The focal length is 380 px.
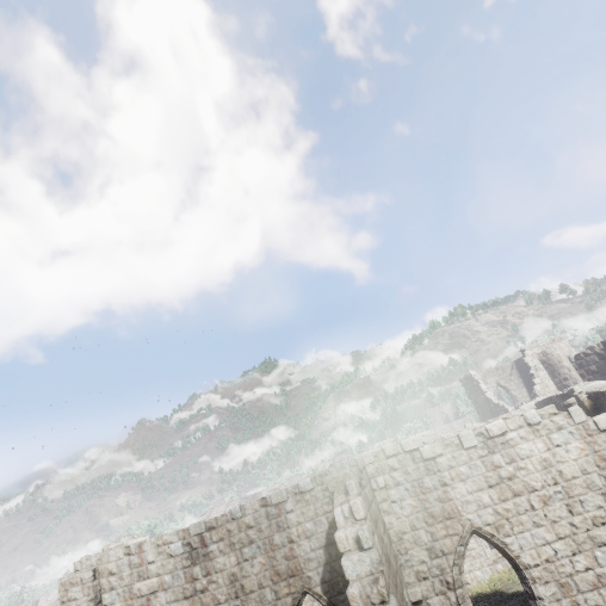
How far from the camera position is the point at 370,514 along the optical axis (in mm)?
8514

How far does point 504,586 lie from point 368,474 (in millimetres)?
11172

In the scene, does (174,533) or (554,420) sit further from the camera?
(174,533)

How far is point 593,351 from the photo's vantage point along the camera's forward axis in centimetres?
2034

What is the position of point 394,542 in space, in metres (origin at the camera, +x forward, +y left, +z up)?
(10.56, -2.62, -6.94)

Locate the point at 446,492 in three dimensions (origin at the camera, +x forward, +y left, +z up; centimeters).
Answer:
(1105, -426, -568)

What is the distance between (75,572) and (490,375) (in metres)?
32.4

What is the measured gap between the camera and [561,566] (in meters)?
9.88

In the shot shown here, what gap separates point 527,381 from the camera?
3341cm

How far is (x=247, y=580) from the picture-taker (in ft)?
36.8

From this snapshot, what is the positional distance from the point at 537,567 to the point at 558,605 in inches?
36.4

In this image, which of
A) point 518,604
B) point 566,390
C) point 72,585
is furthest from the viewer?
point 566,390

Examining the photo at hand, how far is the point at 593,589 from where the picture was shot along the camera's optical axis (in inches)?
377

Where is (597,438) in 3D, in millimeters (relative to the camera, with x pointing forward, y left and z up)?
(10844, -8390, -3943)

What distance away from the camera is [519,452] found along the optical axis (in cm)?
1110

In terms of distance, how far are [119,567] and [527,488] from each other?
13.1m

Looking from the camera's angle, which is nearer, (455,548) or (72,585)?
(455,548)

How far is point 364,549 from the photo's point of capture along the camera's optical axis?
6988mm

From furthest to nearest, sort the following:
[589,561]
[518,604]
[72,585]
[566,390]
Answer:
[566,390]
[518,604]
[72,585]
[589,561]

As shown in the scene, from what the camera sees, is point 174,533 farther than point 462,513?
Yes

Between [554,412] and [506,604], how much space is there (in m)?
9.25

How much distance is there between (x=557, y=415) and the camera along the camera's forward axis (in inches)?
445

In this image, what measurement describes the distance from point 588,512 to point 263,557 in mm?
9398
